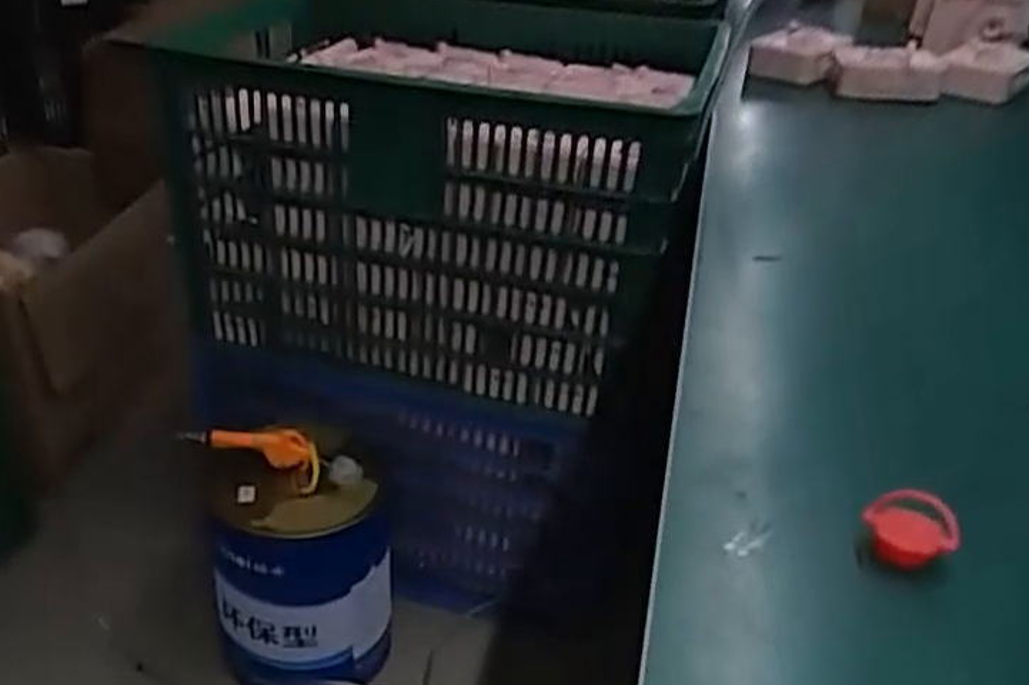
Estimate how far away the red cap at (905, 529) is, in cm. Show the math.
Edge pixels: (863, 528), (960, 528)
True size ≈ 5.2 cm
Size in pixels = 960 - 863 = 97 px
Focal length ≈ 930 px
Distance = focal length × true size / size in pixels = 930 × 5.2 / 97 = 49.9 cm
